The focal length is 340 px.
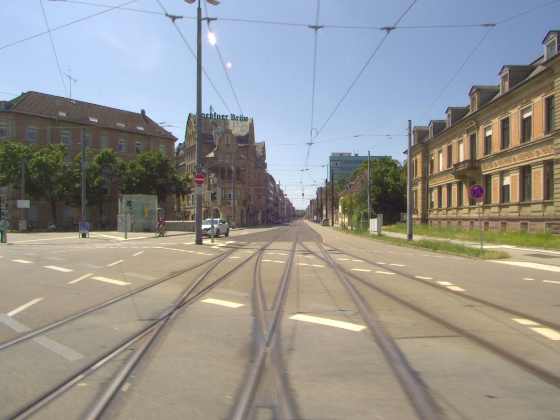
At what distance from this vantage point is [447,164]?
1507 inches

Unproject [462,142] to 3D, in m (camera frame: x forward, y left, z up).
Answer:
(34.99, -19.07, 6.74)

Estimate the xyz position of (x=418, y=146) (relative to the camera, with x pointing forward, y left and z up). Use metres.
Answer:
(44.56, -18.27, 8.03)

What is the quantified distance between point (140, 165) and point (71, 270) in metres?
46.9

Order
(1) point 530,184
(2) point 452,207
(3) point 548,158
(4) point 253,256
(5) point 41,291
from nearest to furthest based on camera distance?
1. (5) point 41,291
2. (4) point 253,256
3. (3) point 548,158
4. (1) point 530,184
5. (2) point 452,207

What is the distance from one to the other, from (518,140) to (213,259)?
2518 cm

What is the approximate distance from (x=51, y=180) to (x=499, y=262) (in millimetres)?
47362

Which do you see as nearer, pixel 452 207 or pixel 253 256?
pixel 253 256

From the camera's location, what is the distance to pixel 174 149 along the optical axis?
64062mm

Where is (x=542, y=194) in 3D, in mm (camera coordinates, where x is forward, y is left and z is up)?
(22794, -18085, 1057)

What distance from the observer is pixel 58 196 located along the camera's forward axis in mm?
45428

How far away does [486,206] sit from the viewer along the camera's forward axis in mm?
29815

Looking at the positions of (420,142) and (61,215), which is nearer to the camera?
(420,142)

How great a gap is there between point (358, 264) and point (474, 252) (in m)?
6.68

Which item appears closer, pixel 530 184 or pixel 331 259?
pixel 331 259

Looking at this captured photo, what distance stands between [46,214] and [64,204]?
108 inches

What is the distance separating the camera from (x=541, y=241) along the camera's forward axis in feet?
54.3

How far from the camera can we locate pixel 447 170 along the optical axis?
1499 inches

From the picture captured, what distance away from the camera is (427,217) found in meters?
43.7

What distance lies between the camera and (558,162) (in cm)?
2028

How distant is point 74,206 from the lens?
53.4 m

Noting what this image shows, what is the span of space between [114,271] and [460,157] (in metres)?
35.5

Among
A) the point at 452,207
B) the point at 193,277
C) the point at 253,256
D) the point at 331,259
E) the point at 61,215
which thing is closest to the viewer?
the point at 193,277
